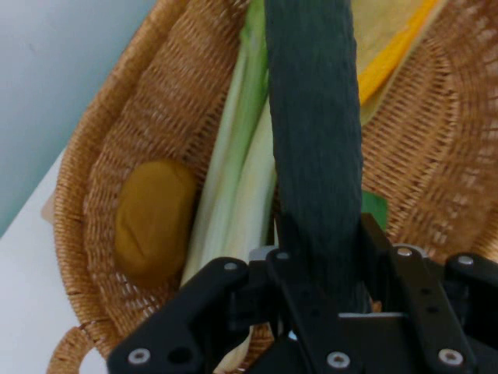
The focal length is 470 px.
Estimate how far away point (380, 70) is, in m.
0.309
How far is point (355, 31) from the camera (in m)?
0.297
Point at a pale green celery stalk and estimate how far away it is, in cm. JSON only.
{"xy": [242, 188], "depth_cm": 32.6}
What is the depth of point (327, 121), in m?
0.170
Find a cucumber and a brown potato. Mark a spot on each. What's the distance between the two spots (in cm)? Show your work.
Cucumber: at (315, 140), depth ~ 17.1 cm
Brown potato: at (153, 220), depth ~ 32.3 cm
Offset across the image ~ 9.8 cm
Depth offset = 32.3 - 17.1 = 15.2 cm
Straight-line distance = sqrt(offset across the image**2 + depth offset**2) = sqrt(9.8**2 + 15.2**2) = 18.1 cm
